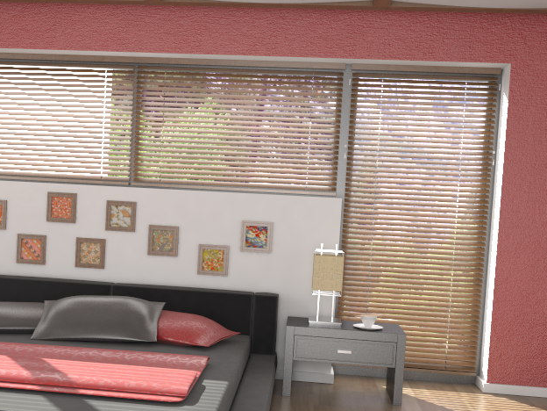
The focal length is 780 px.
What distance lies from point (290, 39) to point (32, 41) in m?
1.74

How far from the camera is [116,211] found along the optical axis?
5.11 m

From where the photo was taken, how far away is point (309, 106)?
540 centimetres

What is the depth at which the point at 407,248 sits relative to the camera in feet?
17.5

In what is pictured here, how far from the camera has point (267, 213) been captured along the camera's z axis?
5.07 metres

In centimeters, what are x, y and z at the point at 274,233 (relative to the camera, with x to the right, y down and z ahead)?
(1, 18, 507)

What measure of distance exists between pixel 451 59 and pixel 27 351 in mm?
3174

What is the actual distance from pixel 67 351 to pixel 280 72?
2.48 meters

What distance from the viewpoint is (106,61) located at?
17.8ft

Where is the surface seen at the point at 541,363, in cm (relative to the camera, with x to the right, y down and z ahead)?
(171, 101, 510)

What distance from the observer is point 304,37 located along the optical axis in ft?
16.9

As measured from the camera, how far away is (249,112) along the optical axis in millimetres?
5352

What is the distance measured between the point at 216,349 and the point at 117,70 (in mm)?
2183

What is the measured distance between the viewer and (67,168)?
215 inches

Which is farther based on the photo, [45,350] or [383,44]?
[383,44]

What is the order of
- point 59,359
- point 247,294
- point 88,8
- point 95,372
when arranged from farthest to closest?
point 88,8 > point 247,294 > point 59,359 > point 95,372

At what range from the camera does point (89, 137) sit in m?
5.39

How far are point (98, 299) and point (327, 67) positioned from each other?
2185 mm

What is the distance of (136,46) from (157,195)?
1.01 m

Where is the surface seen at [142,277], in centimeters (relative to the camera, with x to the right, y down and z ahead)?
(-87, 48, 510)

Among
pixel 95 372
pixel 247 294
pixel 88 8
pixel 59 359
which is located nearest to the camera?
pixel 95 372

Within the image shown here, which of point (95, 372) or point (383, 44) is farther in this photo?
point (383, 44)
